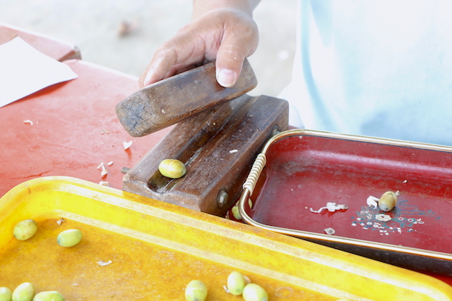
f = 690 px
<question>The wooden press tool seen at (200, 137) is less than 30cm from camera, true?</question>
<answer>No</answer>
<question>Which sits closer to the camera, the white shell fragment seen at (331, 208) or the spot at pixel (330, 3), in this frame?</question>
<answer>The white shell fragment seen at (331, 208)</answer>
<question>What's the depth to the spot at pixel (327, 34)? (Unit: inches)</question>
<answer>29.5in</answer>
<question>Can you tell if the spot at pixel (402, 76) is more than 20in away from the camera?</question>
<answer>Yes</answer>
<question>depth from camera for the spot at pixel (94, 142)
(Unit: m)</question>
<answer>0.702m</answer>
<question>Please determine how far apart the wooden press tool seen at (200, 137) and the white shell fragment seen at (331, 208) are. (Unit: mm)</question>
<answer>132mm</answer>
